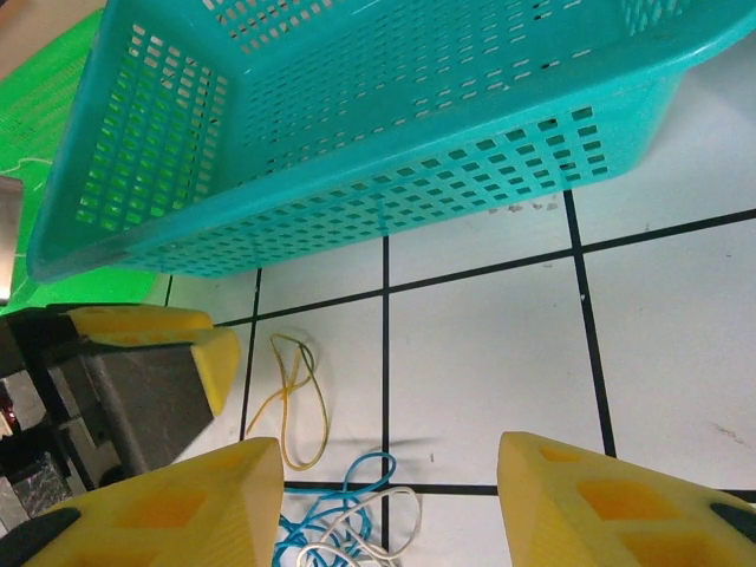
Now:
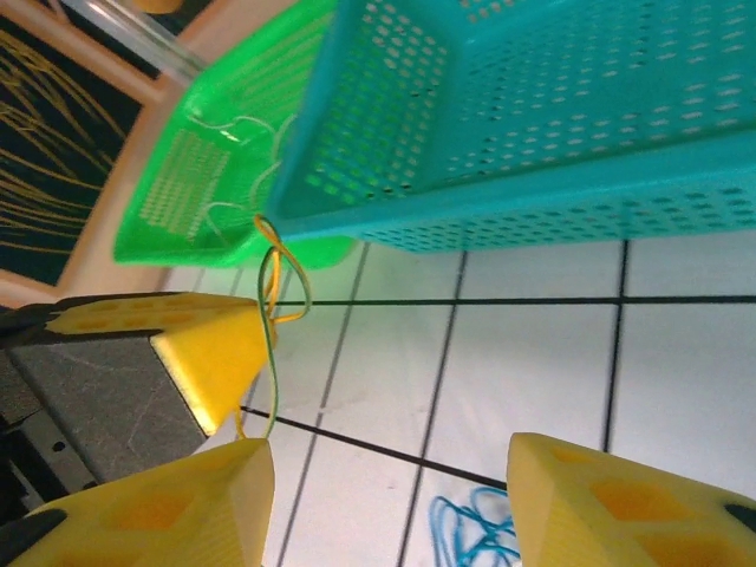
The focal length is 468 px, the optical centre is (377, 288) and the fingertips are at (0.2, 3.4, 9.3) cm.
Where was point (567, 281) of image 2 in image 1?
[345, 281]
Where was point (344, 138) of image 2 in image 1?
[118, 171]
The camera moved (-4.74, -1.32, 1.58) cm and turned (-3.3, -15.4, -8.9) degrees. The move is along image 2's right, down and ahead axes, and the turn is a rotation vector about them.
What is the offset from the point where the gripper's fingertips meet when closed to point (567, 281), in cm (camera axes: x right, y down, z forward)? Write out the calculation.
In image 1: (345, 281)
Lens distortion: small
With the camera's turn undone = (345, 281) rotated by (3.3, 15.4, 8.9) degrees = (475, 259)
Parallax in x = 475 - 567 = -92 px
Pixels from centre = 475 - 377 = 98 px
Depth = (focal length * move right - pixels from centre * move ahead) / parallax = (468 * (-4.74) - 98 * 1.58) / (-92) = (-2218.32 - 154.84) / (-92) = -2373.16 / (-92) = 25.8 cm
Right of the camera = (x - centre x) * depth / focal length = (567 - 377) * 25.8 / 468 = 10.5 cm
Down from the camera = (y - centre y) * depth / focal length = (281 - 288) * 25.8 / 468 = -0.4 cm
From the fingertips = (right, down, depth) - fingertips = (10.5, -0.4, 25.8) - (0.2, 3.4, 9.3) = (10.3, -3.8, 16.5) cm
Between the fingers? no
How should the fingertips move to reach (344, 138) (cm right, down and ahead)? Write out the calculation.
In image 1: (118, 171)
Lens distortion: small
With the camera's turn undone = (118, 171) rotated by (3.3, 15.4, 8.9) degrees = (281, 128)
Parallax in x = 281 - 344 = -63 px
Pixels from centre = 281 - 377 = -96 px
Depth = (focal length * move right - pixels from centre * move ahead) / parallax = (468 * (-4.74) - (-96) * 1.58) / (-63) = (-2218.32 - (-151.68)) / (-63) = -2066.64 / (-63) = 32.8 cm
Right of the camera = (x - centre x) * depth / focal length = (344 - 377) * 32.8 / 468 = -2.3 cm
Down from the camera = (y - centre y) * depth / focal length = (138 - 288) * 32.8 / 468 = -10.5 cm
From the fingertips = (right, down, depth) - fingertips = (-2.3, -10.5, 32.8) - (0.2, 3.4, 9.3) = (-2.5, -13.9, 23.5) cm
Between the fingers? no
